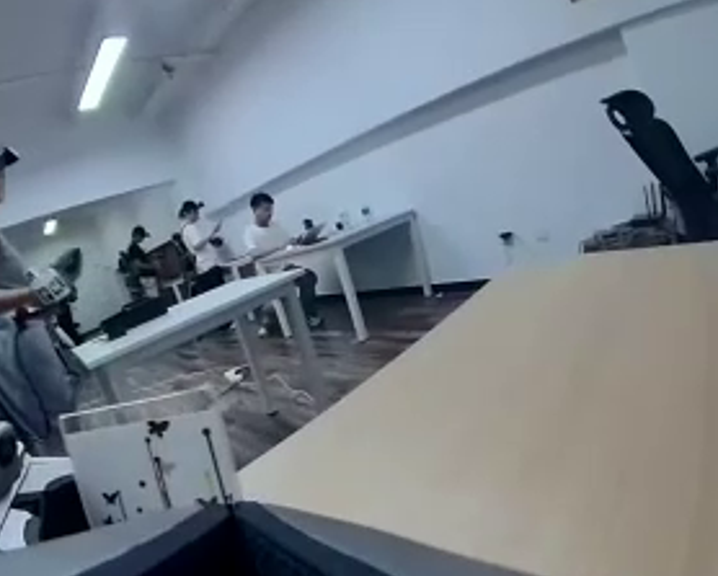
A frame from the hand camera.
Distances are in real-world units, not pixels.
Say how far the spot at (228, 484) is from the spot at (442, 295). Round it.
about 3.1 m

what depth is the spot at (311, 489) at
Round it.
about 0.3 m

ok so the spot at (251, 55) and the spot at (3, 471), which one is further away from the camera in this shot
the spot at (251, 55)

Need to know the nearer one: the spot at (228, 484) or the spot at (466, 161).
the spot at (228, 484)

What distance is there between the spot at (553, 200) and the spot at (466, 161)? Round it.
about 0.6 m

